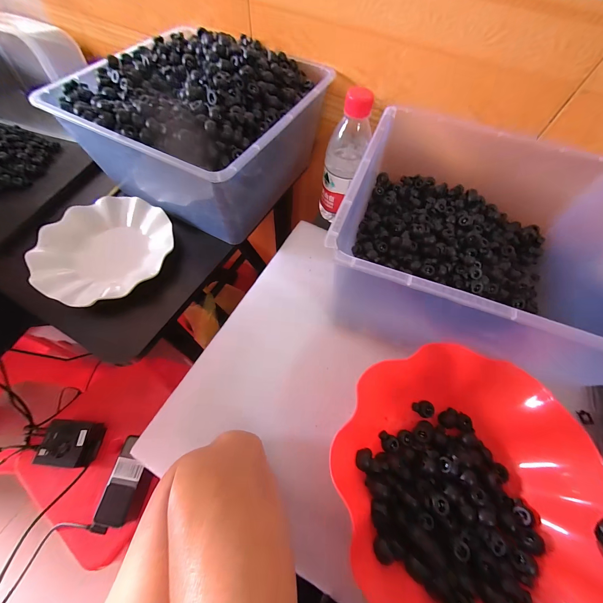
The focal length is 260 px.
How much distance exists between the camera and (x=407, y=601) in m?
0.189

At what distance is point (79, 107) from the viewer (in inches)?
12.75

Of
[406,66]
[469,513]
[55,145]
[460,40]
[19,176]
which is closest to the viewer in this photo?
[469,513]

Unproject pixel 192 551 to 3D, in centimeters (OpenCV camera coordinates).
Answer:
(-6.4, 14.8, 15.4)

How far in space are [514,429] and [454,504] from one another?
0.323 feet

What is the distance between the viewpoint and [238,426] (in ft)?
0.932

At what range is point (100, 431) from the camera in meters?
0.502

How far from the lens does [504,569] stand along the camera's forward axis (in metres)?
0.217

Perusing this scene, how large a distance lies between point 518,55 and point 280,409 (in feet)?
1.613

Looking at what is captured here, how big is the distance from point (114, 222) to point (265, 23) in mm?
387

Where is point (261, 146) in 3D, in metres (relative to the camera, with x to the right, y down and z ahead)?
(-0.047, -0.181, 0.304)

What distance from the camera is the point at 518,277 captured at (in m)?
0.348

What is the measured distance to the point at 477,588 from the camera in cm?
20.5

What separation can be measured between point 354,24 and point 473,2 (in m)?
0.140

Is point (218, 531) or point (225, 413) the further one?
point (225, 413)

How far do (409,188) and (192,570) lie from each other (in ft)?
1.546

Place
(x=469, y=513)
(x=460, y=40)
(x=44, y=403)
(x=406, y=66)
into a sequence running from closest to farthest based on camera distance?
(x=469, y=513)
(x=460, y=40)
(x=406, y=66)
(x=44, y=403)

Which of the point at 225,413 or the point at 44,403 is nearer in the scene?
the point at 225,413

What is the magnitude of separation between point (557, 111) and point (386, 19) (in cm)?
24.3

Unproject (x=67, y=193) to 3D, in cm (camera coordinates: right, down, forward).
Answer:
(-38.6, -17.8, 43.0)

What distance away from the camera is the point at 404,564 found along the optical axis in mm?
210

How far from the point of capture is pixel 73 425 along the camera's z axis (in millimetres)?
476

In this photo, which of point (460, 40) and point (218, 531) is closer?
point (218, 531)
